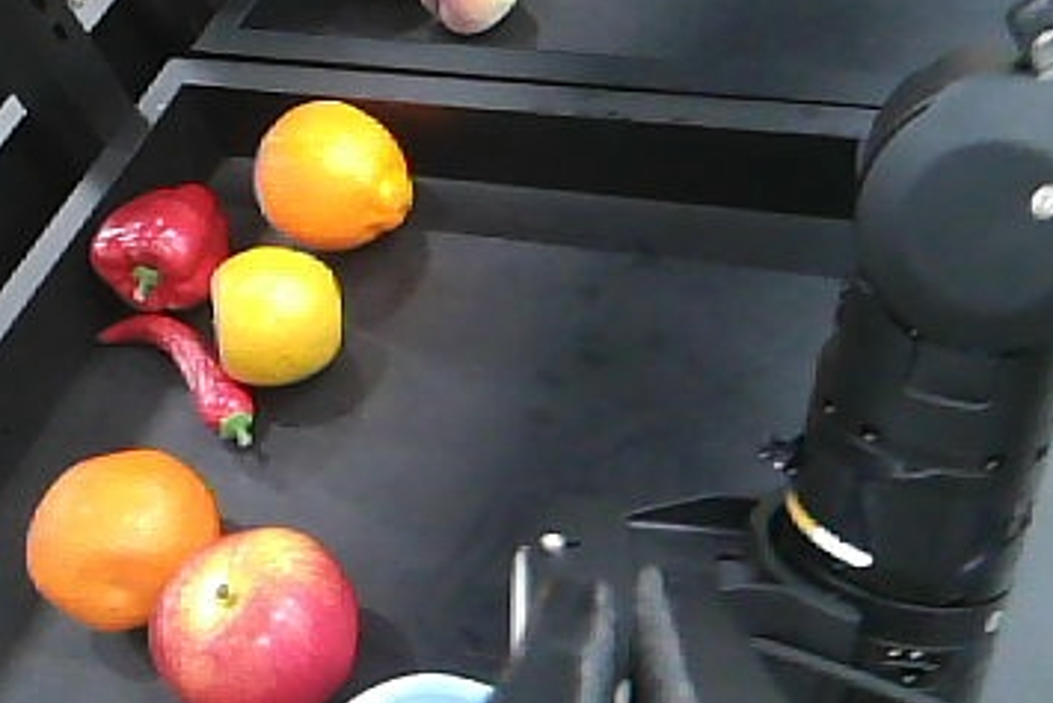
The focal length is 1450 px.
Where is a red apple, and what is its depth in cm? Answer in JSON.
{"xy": [256, 621], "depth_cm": 69.0}
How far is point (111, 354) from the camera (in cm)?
94.1
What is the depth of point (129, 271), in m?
0.906
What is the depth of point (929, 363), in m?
0.334
